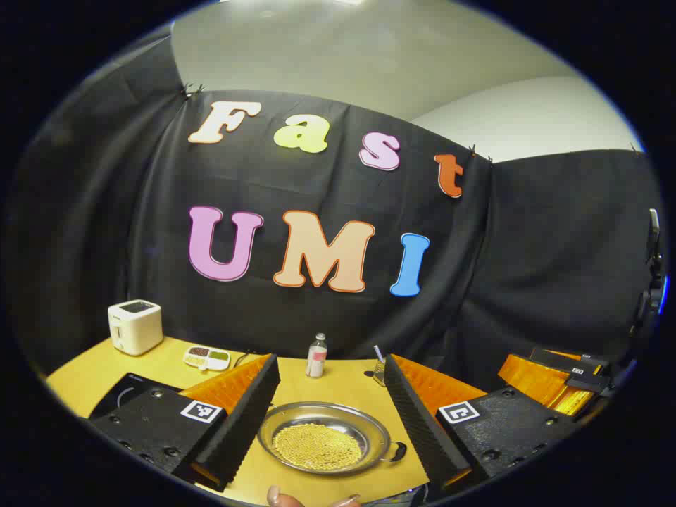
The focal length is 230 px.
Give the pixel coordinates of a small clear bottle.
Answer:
(317, 356)

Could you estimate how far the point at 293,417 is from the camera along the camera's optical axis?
37.5cm

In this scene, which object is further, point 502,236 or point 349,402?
point 502,236

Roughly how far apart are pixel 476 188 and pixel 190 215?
1303 millimetres

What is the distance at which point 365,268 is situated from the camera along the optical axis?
2.842 feet

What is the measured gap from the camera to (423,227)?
0.918m

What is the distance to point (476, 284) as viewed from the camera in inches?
35.67

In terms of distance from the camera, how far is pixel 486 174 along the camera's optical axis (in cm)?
95.0

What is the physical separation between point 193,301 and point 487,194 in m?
1.472

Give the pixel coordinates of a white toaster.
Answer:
[134,326]

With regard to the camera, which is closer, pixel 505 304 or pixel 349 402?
pixel 349 402

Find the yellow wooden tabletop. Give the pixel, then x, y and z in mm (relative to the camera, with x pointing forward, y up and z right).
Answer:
[340, 384], at (613, -474, 10)

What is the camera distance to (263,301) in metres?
0.789

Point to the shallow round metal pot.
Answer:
(324, 437)

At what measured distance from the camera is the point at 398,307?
91.7cm

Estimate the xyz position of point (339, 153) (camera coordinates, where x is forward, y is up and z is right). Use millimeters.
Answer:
(833, 457, 8)

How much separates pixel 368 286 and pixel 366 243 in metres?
0.191

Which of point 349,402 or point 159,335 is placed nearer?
point 349,402

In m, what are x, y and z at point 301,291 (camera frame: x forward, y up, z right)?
(0.811, -0.160, -0.133)

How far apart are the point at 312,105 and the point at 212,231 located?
73.6 centimetres

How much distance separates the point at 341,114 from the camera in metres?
0.801
